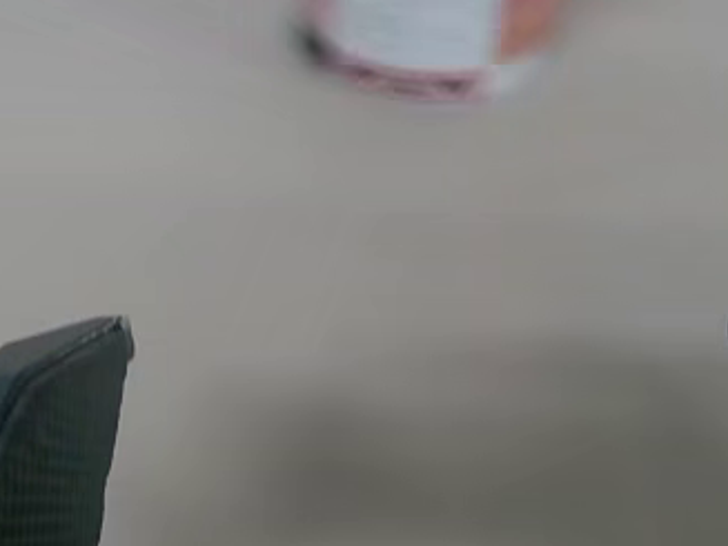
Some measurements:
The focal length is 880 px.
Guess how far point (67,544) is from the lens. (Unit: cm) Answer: 7.8 cm
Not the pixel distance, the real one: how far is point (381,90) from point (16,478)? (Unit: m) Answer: 0.162 m
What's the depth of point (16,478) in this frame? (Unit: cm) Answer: 6.9 cm
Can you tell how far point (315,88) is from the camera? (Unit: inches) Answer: 8.8 in
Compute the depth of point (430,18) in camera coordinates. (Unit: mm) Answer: 195 mm
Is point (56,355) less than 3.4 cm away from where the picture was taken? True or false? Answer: False
